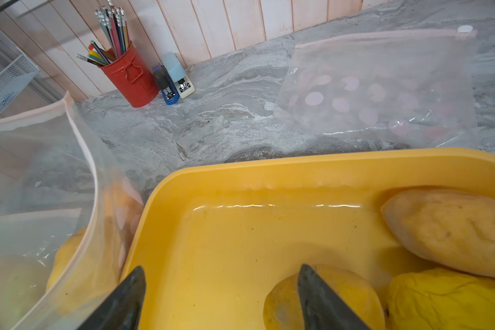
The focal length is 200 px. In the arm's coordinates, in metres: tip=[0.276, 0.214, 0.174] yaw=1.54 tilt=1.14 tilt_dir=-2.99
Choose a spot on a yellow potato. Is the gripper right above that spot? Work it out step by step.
Yellow potato: pixel (283, 309)
Where the gripper would land: (269, 300)
Offset right in the picture: about 0.012 m
Offset up in the picture: about -0.008 m
Picture right, in the arm's axes = (cos(yaw), sin(yaw)) = (cos(1.54), sin(1.54)) = (0.031, 1.000)
Picture up, in the arm's axes = (-sin(yaw), cos(yaw)) = (-1.000, 0.031)
Move = offset right * picture right + offset up * picture up = 0.012 * (0.031, 1.000) + (-0.008) * (-1.000, 0.031) = (0.008, 0.012) m
Goal = tip + move = (0.276, 0.214) + (0.008, 0.012) = (0.284, 0.226) m
Distance to move = sqrt(0.008^2 + 0.012^2) = 0.014 m
Lined up (within 0.02 m)? 0.014 < 0.02, so yes
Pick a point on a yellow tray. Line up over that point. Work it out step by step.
Yellow tray: pixel (321, 168)
Where the gripper would land: (269, 300)
Offset right in the picture: about 0.072 m
Offset up in the picture: about 0.110 m
Picture right, in the arm's axes = (cos(yaw), sin(yaw)) = (cos(1.54), sin(1.54)) = (0.031, 1.000)
Picture up, in the arm's axes = (-sin(yaw), cos(yaw)) = (-1.000, 0.031)
Move = offset right * picture right + offset up * picture up = 0.072 * (0.031, 1.000) + 0.110 * (-1.000, 0.031) = (-0.108, 0.075) m
Goal = tip + move = (0.276, 0.214) + (-0.108, 0.075) = (0.168, 0.289) m
Distance to move = sqrt((-0.108)^2 + 0.075^2) = 0.131 m
Lined up already (within 0.02 m)? 0.131 >= 0.02, so no
